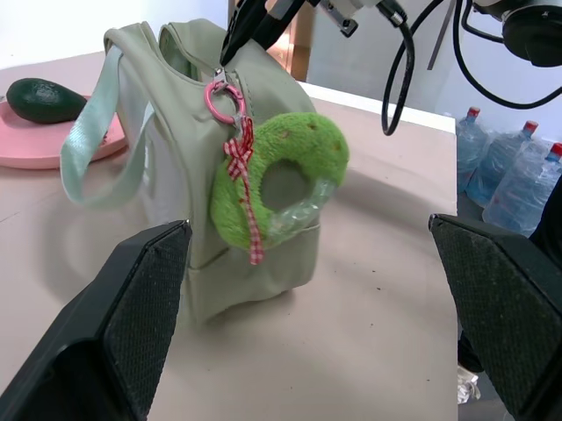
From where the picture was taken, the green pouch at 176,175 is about 17.1 cm away.
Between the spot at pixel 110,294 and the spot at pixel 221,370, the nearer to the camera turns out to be the spot at pixel 110,294.
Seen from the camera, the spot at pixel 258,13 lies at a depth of 26.5 cm.
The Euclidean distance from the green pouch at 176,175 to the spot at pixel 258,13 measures 16.8 cm.
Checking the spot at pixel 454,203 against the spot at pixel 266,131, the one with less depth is the spot at pixel 266,131.
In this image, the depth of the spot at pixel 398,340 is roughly 24.3 cm.
